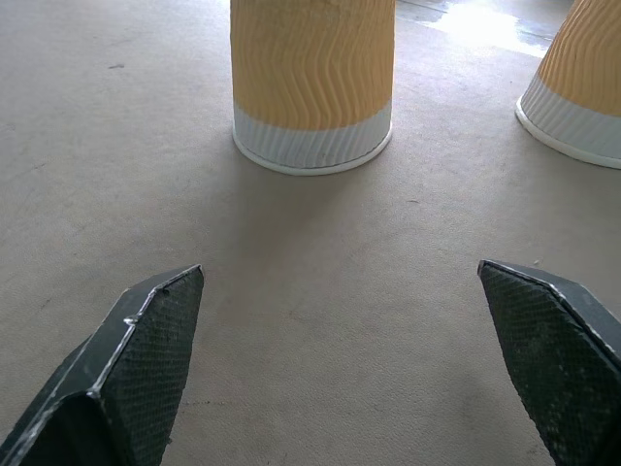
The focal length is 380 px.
Query: Estimate the distance from the camera to the spot at (582, 114). Reply in plain English.
Result: The range from the camera to the spot at (582, 114) is 15.9 cm.
Query: If I'm looking through this camera, how far away is the spot at (565, 70)? Reply in plain English.
Result: The camera sees the spot at (565, 70) at a depth of 15.6 cm.
Query: At what distance from the camera does the spot at (376, 412) appear? Reply in plain English.
Result: The spot at (376, 412) has a depth from the camera of 9.4 cm.
Query: Which is farther away in this picture, the spot at (458, 96) or the spot at (365, 372)? Reply in plain English.
Result: Out of the spot at (458, 96) and the spot at (365, 372), the one further from the camera is the spot at (458, 96).
Query: Estimate how far from the lens the spot at (253, 282) is. Reply in plain English.
Result: From the lens, the spot at (253, 282) is about 12.1 cm away.
Query: Tell me if the spot at (230, 304) is beyond 20 cm from the camera. Answer yes or no.
Result: No.
